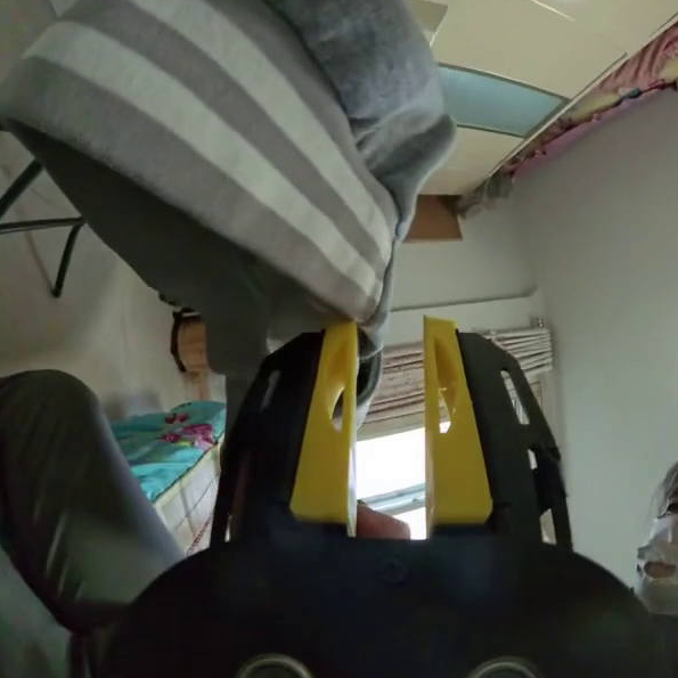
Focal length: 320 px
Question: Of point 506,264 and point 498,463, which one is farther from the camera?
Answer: Point 506,264.

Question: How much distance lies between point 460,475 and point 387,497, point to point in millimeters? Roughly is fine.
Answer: Roughly 3516 mm.

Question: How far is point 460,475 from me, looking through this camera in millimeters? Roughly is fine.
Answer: Roughly 67 mm.

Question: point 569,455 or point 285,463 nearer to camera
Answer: Point 285,463.

